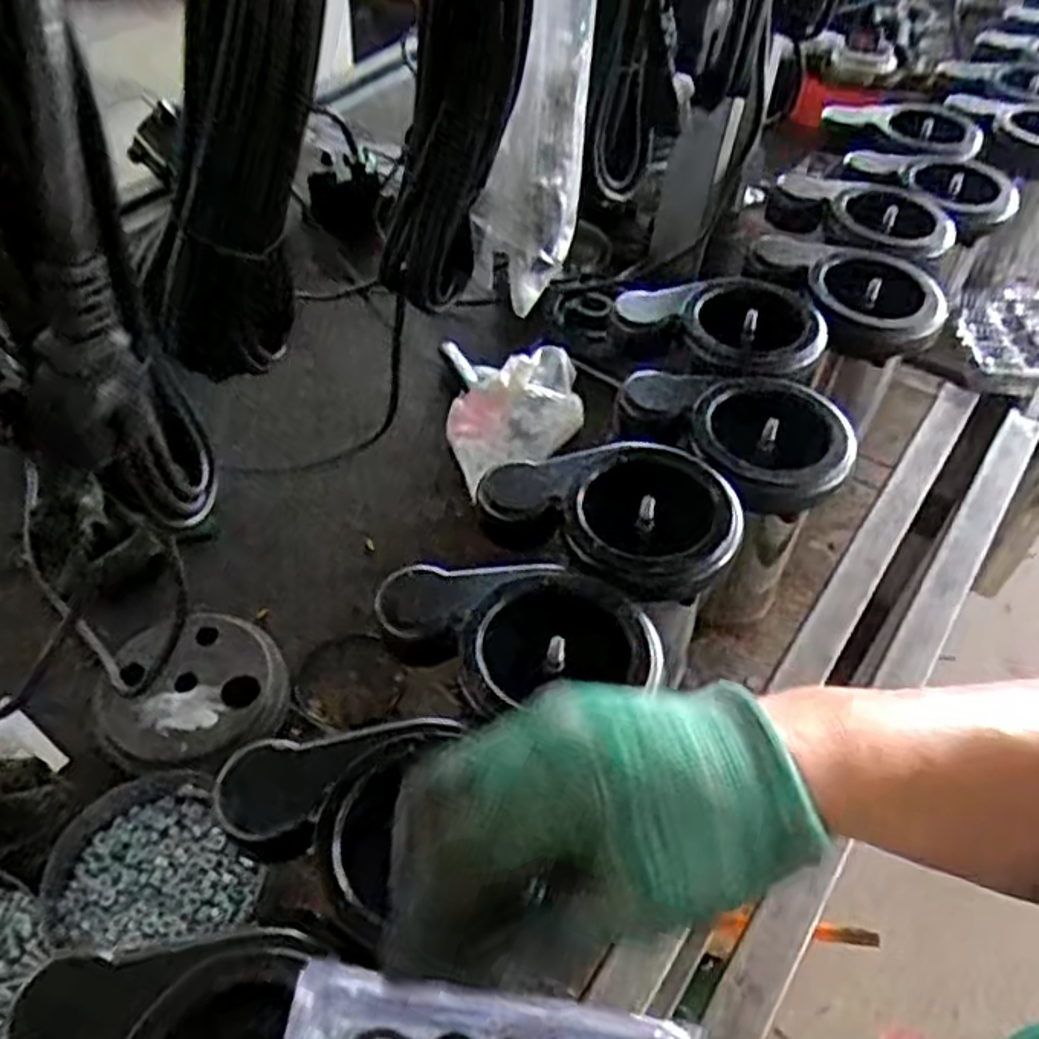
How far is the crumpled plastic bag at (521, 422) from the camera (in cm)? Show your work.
Opposite edges: (472, 366), (472, 501)
Actual size ≈ 13.1 cm
Size in the image = 501 - 366 = 135 px
Focal length ≈ 900 px
Distance = focal length * actual size / size in the image = 900 * 13.1 / 135 = 87.3 cm
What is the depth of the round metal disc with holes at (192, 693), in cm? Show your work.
Opposite edges: (94, 693), (290, 693)
Actual size ≈ 14.5 cm
Size in the image = 290 - 94 = 196 px
Distance = focal length * actual size / size in the image = 900 * 14.5 / 196 = 66.6 cm
